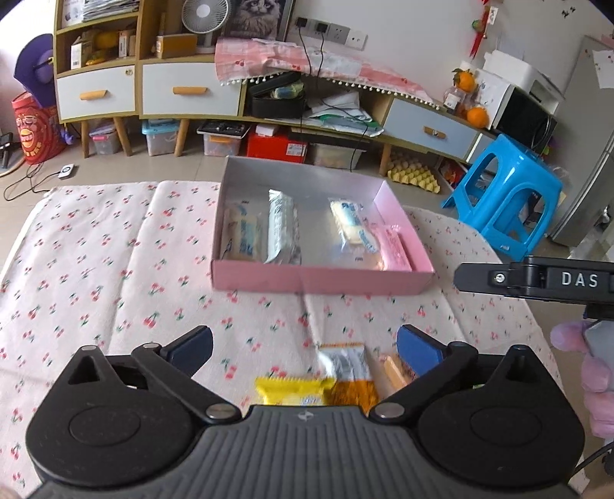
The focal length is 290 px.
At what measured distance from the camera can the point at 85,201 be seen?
31.1 cm

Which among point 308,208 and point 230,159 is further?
point 308,208

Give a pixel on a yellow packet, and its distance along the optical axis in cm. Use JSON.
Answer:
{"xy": [294, 390], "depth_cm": 20.7}

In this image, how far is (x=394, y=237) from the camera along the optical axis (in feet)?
1.192

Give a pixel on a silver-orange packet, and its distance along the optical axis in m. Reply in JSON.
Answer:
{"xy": [345, 369], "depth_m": 0.240}

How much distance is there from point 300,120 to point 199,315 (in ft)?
2.886

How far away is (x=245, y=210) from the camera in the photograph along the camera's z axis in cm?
33.5

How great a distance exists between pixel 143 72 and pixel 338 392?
104.2 cm

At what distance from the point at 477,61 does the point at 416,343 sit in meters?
1.539

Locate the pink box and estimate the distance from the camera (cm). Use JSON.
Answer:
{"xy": [322, 280], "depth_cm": 28.7}

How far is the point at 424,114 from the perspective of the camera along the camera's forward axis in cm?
94.7

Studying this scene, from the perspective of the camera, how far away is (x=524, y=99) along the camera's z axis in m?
0.823

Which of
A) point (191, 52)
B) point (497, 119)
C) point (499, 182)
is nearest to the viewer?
point (191, 52)

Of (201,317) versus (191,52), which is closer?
(201,317)

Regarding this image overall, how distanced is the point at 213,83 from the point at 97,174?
54.9 cm

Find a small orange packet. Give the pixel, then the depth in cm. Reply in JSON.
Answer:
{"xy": [395, 370], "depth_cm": 24.3}

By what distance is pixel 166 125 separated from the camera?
0.903 metres

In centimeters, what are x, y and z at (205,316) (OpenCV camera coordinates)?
(-9.3, 5.2, 25.5)

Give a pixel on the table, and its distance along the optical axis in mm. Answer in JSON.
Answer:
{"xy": [115, 269], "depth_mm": 261}

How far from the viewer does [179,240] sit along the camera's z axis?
308mm

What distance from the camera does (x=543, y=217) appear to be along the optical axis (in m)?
0.773

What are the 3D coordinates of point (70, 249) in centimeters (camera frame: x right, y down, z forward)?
(-28.2, -1.4, 25.8)
